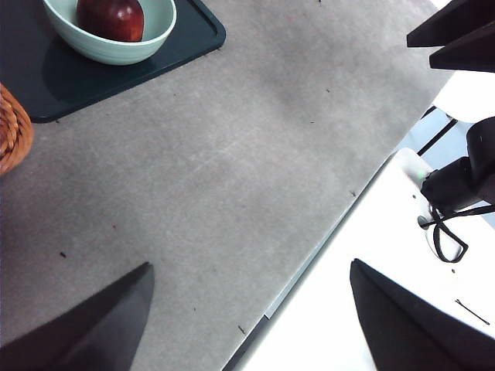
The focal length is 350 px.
Should a rope on the red apple be pulled leftwards to centre it in the frame? no
Sweeping right in the camera image, does the gripper travel away from or toward the red apple? away from
